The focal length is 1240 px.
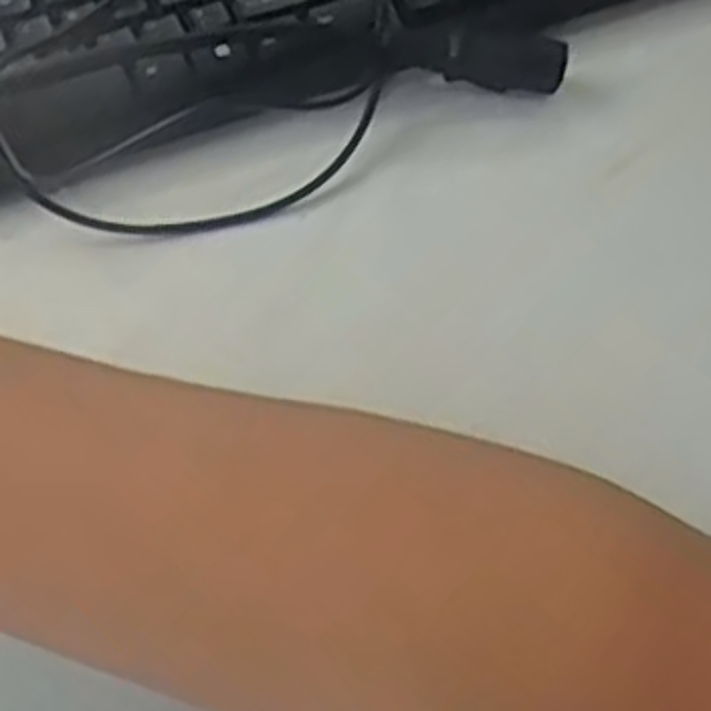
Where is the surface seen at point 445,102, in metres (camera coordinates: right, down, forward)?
(0.034, -0.097, 0.472)

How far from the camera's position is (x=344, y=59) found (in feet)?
1.528

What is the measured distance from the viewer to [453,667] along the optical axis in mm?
269

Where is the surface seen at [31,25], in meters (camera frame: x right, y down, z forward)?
(-0.127, -0.129, 0.470)

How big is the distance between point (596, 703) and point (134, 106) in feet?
0.936

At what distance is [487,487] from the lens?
0.854 ft

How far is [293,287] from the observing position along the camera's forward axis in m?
0.458

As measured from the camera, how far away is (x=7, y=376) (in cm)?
24.9

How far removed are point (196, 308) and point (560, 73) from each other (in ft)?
0.541

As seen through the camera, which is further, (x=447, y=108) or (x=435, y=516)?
(x=447, y=108)

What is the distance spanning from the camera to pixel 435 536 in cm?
25.9

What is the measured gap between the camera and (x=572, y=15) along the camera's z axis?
1.569 ft

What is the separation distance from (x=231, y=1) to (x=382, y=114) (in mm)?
76

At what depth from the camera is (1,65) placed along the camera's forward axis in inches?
18.04

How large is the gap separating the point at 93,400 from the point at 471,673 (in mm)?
97

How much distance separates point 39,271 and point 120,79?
7.9 centimetres

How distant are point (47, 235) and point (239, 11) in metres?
0.118

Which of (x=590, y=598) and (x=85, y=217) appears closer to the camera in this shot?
(x=590, y=598)

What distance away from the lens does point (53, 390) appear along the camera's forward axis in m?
0.253

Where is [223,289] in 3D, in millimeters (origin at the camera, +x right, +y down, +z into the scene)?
(-48, -24, 452)
